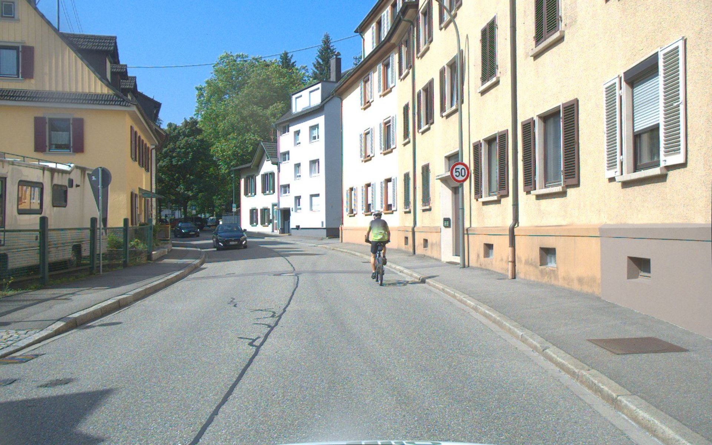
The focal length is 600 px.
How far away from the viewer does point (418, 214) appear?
79.7 feet

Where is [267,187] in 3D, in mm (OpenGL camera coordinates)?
(-9439, 2981, -60002)

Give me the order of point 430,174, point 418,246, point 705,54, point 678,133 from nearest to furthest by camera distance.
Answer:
point 705,54 → point 678,133 → point 430,174 → point 418,246

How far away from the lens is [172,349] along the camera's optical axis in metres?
7.55

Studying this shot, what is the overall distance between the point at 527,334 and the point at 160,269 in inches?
591

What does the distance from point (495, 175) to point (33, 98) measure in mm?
18005

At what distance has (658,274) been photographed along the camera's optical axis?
27.1 feet

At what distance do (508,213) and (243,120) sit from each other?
67.4 m

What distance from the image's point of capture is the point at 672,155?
7.90 meters

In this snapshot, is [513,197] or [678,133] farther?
[513,197]

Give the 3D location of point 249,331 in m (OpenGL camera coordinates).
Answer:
(-1.59, -1.51, -8.44)

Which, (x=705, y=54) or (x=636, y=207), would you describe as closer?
(x=705, y=54)

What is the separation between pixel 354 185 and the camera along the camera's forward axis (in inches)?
1414

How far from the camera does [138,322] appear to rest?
10205mm

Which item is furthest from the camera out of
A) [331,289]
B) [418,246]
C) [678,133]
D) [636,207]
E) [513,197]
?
[418,246]

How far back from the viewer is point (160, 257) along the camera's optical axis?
25.3 metres

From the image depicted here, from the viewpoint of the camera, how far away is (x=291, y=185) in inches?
2156

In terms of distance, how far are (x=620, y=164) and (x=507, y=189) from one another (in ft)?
16.5

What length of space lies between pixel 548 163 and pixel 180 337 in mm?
8308

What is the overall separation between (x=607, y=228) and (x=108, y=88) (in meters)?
20.4

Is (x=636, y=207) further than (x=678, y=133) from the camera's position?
Yes

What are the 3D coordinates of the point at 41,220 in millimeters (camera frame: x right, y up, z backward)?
(-7614, -34, -14233)

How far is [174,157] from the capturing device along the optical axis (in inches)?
3015
